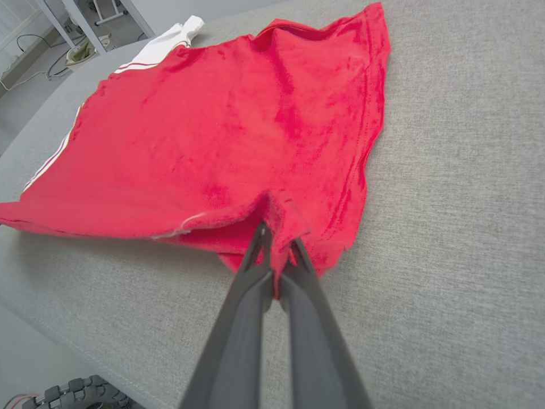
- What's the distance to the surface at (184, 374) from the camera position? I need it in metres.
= 0.199
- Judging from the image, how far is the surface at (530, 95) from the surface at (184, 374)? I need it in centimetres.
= 30.8
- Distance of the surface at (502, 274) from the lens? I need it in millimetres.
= 148
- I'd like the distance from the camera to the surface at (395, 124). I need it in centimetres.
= 20.8
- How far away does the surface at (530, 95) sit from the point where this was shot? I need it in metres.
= 0.185
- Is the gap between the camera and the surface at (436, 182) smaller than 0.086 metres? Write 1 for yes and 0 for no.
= 0
